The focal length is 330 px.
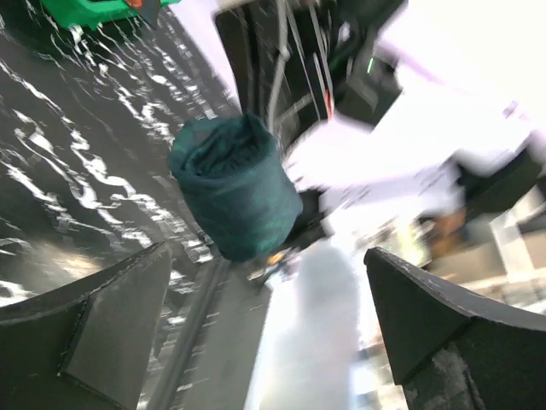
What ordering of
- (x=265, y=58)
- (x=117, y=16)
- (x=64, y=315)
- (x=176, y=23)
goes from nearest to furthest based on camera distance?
(x=64, y=315)
(x=265, y=58)
(x=117, y=16)
(x=176, y=23)

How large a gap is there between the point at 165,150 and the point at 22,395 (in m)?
0.472

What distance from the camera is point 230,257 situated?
0.199 metres

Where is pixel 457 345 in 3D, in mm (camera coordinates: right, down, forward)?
(45, 33, 80)

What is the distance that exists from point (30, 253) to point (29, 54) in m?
0.228

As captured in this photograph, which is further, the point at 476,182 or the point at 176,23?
the point at 176,23

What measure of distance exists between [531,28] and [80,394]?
0.783 m

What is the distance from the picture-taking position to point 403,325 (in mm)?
112

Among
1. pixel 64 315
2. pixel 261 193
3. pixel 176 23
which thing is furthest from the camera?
pixel 176 23

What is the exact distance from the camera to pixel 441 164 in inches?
19.25

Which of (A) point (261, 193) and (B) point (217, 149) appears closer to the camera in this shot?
(A) point (261, 193)

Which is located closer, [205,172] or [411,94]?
[205,172]

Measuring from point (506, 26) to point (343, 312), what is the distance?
2.218 feet

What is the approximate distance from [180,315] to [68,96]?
30.2cm

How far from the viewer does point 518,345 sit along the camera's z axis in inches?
2.40

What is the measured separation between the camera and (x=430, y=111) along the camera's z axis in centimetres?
36.2

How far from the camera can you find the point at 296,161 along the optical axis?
85.8 centimetres

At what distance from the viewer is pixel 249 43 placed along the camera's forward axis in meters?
0.236

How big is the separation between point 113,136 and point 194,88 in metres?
0.233

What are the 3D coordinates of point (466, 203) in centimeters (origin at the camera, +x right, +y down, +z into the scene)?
(26.4, -0.6, 45.4)

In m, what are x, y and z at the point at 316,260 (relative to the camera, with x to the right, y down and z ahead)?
(0.101, 0.128, 0.807)

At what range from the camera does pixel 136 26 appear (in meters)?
0.534

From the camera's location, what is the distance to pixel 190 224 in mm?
497
